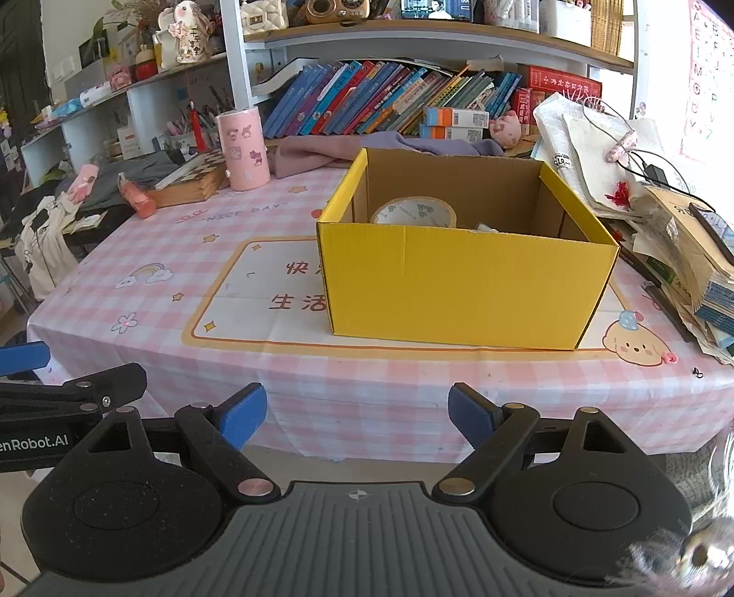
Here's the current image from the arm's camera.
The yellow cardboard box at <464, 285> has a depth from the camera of 24.8 centimetres.
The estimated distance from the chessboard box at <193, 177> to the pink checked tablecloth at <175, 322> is 39.3 centimetres.
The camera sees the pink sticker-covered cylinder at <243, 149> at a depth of 56.7 centimetres.
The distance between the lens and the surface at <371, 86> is 67.3 centimetres.
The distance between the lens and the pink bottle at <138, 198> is 56.4 centimetres.
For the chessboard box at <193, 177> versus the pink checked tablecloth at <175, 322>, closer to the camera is the pink checked tablecloth.
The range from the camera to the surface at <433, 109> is 63.1 centimetres.
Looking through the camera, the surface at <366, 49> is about 72.1 centimetres away.
